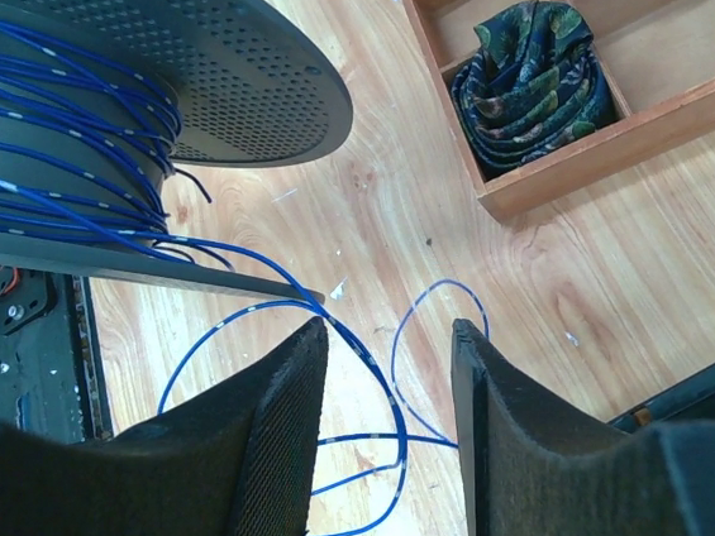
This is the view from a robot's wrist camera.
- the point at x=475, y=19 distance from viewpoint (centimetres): 37.5
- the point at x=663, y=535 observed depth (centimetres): 3.3
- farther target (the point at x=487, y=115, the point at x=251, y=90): point at x=487, y=115
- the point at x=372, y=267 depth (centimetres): 37.4
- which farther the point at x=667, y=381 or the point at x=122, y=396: point at x=122, y=396
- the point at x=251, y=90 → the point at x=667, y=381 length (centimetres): 24.8
